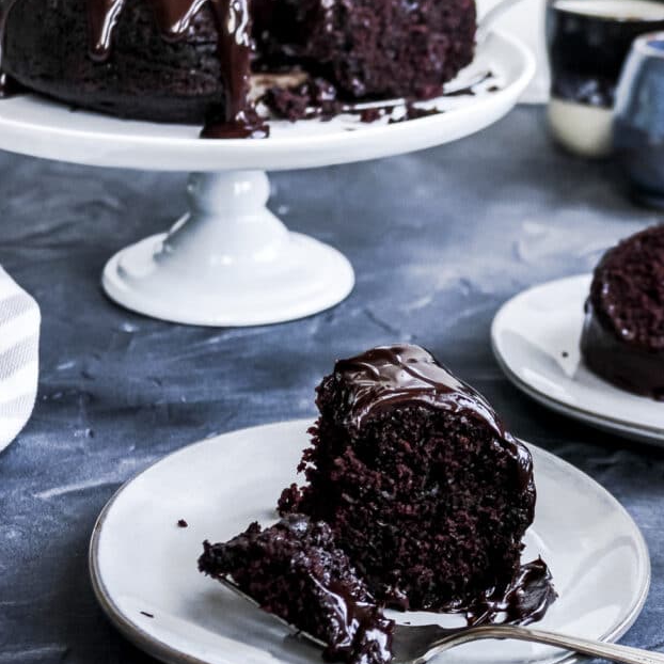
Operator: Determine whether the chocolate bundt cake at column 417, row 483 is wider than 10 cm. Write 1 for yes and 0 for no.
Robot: 0
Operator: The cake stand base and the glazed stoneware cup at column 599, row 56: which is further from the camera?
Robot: the glazed stoneware cup
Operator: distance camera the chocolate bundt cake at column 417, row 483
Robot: 66.9 cm
